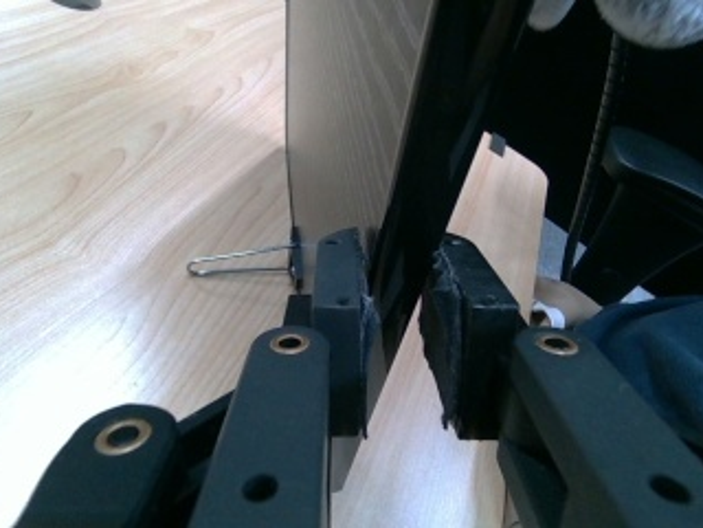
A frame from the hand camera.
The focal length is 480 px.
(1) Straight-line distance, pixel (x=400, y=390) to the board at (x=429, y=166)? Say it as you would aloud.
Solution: Ten inches.
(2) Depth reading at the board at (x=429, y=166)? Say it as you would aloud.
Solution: Three inches.
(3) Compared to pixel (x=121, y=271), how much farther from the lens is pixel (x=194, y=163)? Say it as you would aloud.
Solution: Three inches.
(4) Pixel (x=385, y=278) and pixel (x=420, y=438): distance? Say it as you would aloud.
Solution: Nine inches.
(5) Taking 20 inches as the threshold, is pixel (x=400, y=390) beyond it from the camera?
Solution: Nope.
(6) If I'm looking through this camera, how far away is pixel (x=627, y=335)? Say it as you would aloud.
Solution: Fourteen inches.
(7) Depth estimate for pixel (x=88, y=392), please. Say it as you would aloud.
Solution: Nine inches.
